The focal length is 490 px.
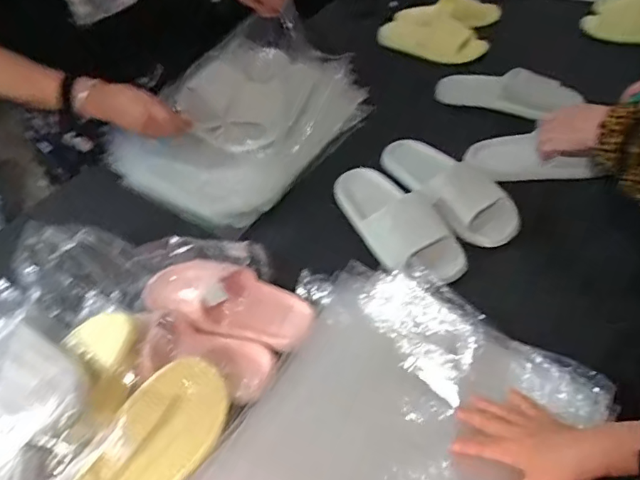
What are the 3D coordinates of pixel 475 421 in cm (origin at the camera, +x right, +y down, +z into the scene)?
(17.2, 20.0, 53.5)

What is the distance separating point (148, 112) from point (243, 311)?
1.319 ft

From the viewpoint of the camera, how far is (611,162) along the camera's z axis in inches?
26.11

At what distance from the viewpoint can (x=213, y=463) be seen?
54.0 centimetres

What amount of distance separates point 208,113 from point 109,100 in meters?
0.217

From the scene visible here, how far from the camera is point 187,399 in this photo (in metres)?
0.577

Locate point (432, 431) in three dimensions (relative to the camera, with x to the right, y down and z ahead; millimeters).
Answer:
(130, 221, 560)

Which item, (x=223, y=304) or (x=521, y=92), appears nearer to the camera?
(x=223, y=304)

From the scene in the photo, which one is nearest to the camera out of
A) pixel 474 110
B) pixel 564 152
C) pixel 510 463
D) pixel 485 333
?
pixel 510 463

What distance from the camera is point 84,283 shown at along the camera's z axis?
27.73 inches

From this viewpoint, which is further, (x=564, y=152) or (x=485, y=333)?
(x=564, y=152)

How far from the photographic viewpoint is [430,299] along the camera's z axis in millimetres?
618

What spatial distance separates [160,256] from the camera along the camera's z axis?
733 millimetres

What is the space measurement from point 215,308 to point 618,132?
1.970ft

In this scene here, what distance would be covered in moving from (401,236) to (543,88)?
50.5 centimetres

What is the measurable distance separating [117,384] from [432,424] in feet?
1.201

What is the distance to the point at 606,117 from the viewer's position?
67.2 cm

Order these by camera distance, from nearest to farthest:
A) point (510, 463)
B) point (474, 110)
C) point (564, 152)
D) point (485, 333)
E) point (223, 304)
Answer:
1. point (510, 463)
2. point (485, 333)
3. point (223, 304)
4. point (564, 152)
5. point (474, 110)

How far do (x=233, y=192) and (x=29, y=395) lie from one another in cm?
47.2

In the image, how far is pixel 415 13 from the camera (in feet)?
4.465

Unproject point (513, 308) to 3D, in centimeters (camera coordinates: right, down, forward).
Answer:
(33.6, 11.9, 83.4)

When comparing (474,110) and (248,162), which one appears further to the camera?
(474,110)

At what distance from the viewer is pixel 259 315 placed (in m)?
0.691
